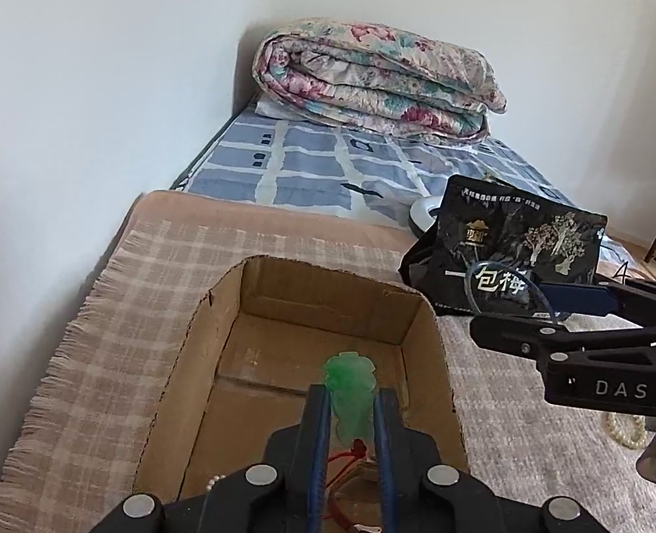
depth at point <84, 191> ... 334 mm
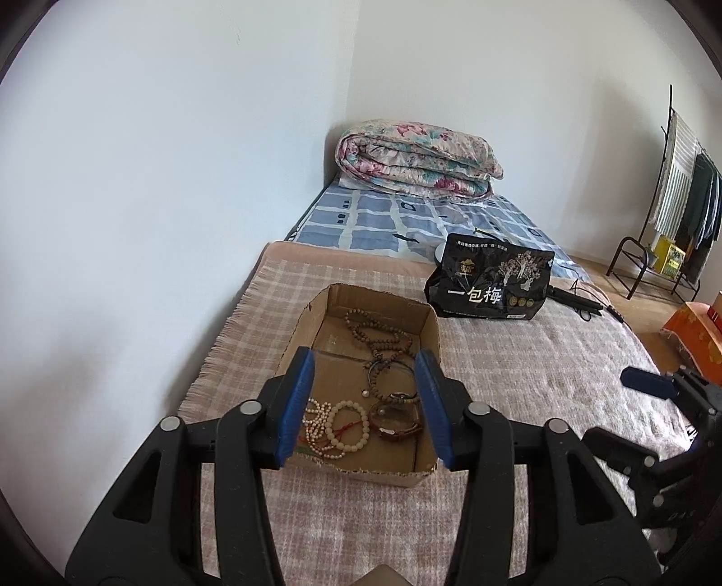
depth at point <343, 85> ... 1136 mm
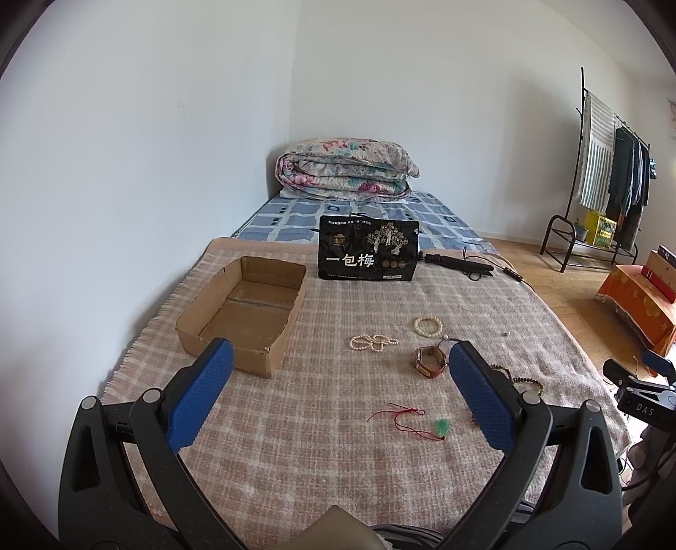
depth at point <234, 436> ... 264 mm
